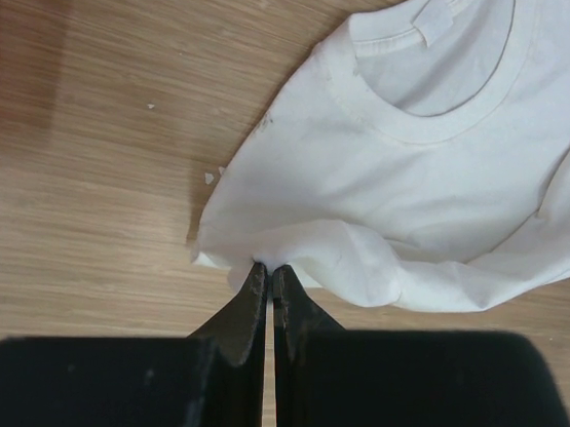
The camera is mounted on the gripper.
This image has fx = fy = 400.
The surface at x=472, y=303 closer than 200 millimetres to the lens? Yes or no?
No

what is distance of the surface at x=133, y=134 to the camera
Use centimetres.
25.6 centimetres

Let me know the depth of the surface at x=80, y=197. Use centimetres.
25.7 centimetres

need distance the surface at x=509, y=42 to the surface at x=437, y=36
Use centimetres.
6.8 centimetres

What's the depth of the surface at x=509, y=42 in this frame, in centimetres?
31.3 centimetres

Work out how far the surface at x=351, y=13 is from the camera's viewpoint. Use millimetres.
278 millimetres

